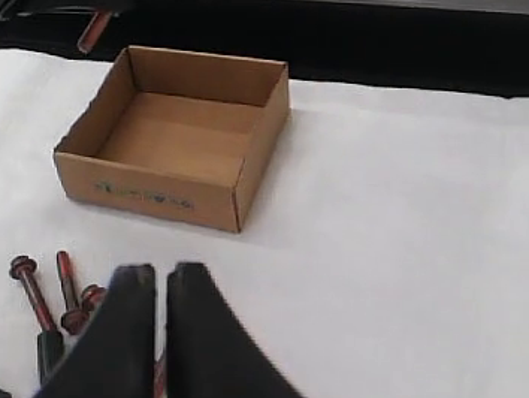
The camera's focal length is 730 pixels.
Let's figure out how wide the cardboard box at pixel (172, 141) is. Use a full sentence.
Width-wise, the cardboard box at pixel (172, 141) comes in at 6 in.
hey which is further back, the bolt at pixel (23, 271) or the cardboard box at pixel (172, 141)
Use a full sentence.
From the camera's viewpoint, the farther of the bolt at pixel (23, 271) and the cardboard box at pixel (172, 141) is the cardboard box.
